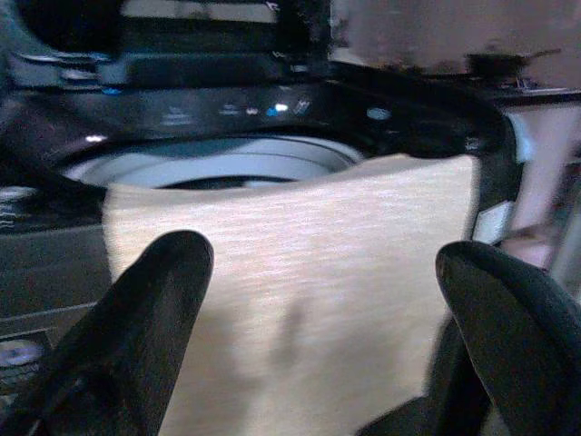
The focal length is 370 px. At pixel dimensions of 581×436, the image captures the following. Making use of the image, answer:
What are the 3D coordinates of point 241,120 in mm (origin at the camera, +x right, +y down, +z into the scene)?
(-88, -159, 604)

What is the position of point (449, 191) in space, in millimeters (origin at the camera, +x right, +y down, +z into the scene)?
(136, -23, 325)

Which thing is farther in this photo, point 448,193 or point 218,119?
point 218,119

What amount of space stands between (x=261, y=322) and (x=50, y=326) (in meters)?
0.138

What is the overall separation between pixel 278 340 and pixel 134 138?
0.397 m

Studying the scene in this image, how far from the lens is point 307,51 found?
0.623 m

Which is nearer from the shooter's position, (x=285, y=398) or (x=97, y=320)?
(x=97, y=320)

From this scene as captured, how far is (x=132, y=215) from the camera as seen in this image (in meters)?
0.210

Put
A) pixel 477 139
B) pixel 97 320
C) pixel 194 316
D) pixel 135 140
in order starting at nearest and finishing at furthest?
pixel 97 320
pixel 194 316
pixel 477 139
pixel 135 140

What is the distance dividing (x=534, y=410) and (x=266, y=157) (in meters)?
0.613

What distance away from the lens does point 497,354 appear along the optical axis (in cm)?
7.6

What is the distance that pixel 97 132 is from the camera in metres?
0.501

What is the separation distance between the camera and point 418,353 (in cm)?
37.1

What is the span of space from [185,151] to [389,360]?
0.428m

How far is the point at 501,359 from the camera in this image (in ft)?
0.246

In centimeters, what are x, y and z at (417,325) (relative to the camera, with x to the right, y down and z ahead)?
(11.6, 10.2, 35.0)

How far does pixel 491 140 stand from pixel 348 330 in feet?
0.889

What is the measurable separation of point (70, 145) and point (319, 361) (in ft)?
1.303

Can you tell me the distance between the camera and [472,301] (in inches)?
3.40

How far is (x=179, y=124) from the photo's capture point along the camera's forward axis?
564mm

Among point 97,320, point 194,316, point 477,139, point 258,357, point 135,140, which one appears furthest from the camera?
point 135,140

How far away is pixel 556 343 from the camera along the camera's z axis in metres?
0.061

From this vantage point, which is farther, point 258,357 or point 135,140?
point 135,140
